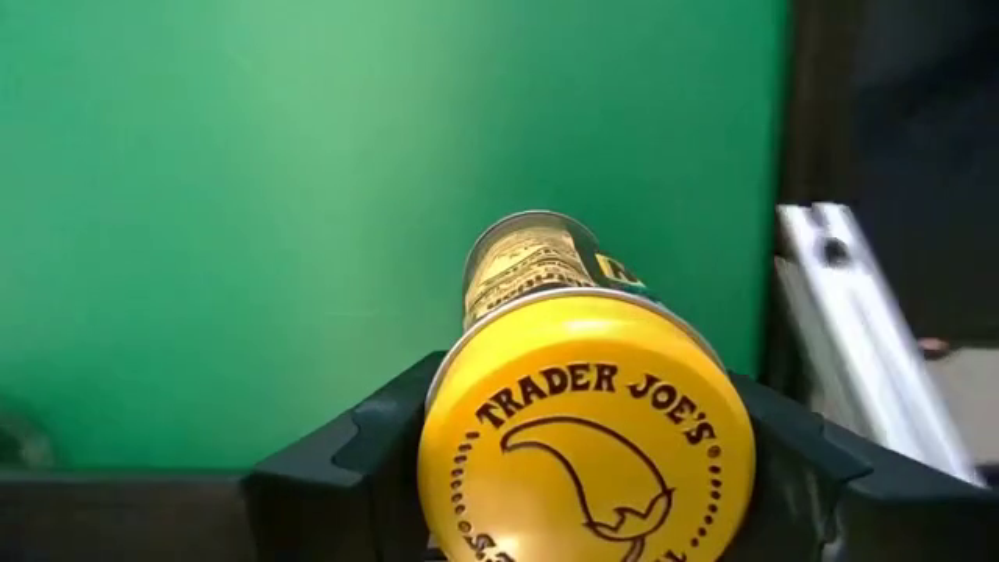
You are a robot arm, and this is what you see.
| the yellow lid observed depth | 68 mm |
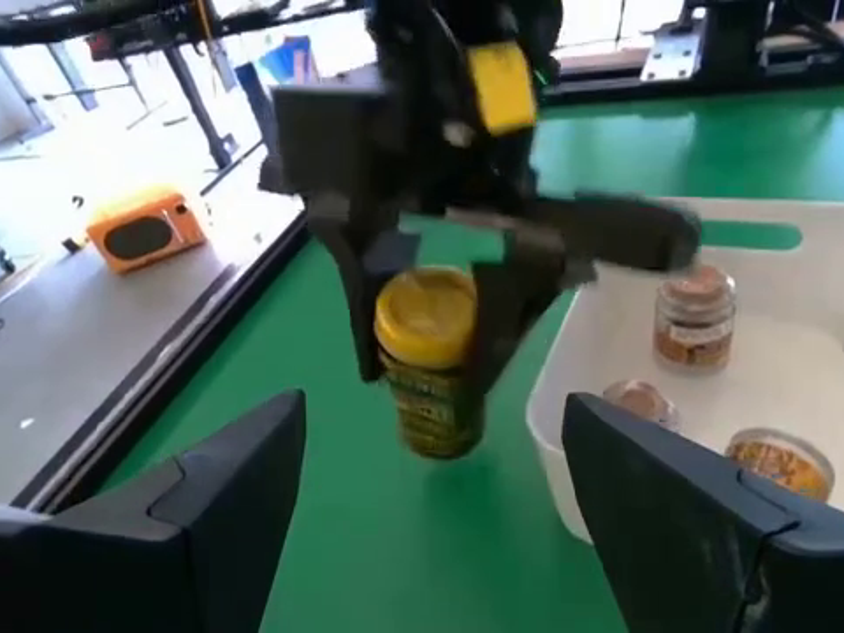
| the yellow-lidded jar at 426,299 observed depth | 244 mm |
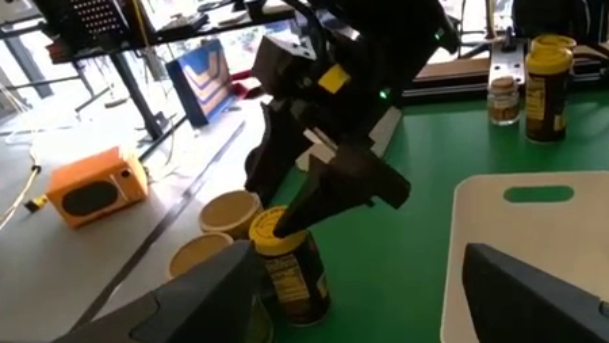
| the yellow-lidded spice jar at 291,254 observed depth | 366 mm |
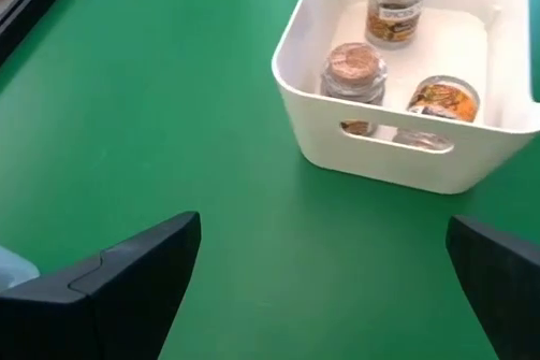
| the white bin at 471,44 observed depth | 282 mm |
